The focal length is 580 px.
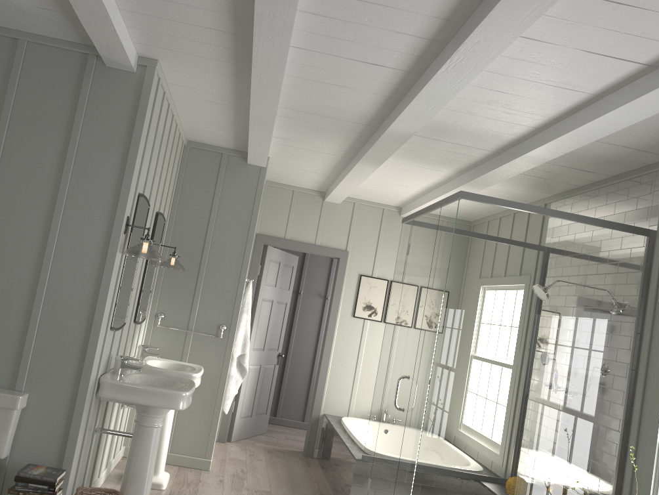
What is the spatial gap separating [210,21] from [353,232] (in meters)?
3.74

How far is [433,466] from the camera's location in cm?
331

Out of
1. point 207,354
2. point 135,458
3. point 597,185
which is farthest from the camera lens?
point 207,354

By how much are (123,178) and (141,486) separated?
187 centimetres

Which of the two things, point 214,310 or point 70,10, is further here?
point 214,310

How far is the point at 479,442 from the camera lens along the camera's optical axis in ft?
11.0

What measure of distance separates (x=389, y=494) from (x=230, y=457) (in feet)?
7.36

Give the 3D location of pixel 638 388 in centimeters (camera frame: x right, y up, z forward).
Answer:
(177, -81, 344)

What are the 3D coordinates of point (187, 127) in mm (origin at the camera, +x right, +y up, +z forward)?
(-1146, 975, 4641)

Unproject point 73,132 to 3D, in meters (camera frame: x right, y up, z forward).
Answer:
(-1.46, 0.66, 3.23)

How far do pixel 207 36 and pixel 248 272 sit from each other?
3438mm

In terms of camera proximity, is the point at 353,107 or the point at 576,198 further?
the point at 576,198

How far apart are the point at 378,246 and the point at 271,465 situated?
2.49 meters

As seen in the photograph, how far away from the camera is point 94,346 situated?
3156 mm

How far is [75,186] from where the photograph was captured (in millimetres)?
3220

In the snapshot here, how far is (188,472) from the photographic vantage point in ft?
15.5

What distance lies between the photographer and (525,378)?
3433 mm

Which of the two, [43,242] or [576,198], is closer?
[43,242]

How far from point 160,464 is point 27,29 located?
309 cm

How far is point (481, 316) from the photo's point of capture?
11.2 ft

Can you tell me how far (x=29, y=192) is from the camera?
3.18 m

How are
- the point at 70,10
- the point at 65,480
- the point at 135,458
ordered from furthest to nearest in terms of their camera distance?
1. the point at 135,458
2. the point at 65,480
3. the point at 70,10

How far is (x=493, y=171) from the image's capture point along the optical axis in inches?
161
